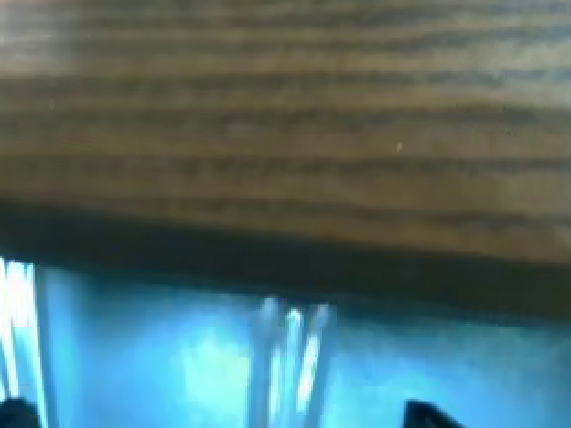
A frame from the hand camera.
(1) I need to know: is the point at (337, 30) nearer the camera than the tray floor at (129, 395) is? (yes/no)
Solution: yes
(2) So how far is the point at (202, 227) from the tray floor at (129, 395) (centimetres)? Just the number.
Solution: 4.6
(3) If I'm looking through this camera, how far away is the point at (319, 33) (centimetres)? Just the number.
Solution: 11.3
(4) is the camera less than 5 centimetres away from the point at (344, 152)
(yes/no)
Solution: no
